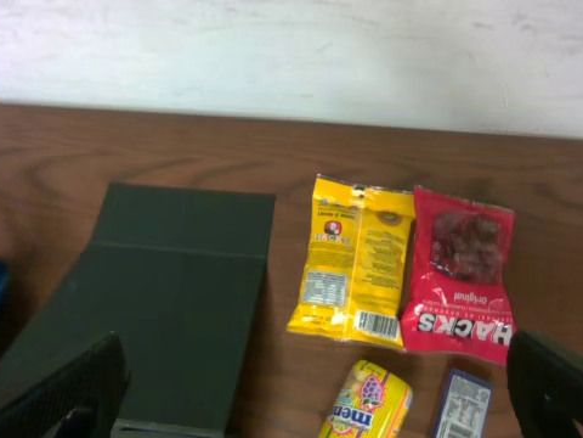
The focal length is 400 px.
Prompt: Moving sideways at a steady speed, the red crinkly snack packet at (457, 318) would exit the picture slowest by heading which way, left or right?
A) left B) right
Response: A

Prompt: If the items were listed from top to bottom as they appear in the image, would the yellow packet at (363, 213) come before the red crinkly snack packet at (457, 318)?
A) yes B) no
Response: A

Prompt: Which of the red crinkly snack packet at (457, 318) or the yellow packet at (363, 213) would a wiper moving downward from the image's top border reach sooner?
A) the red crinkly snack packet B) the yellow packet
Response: B

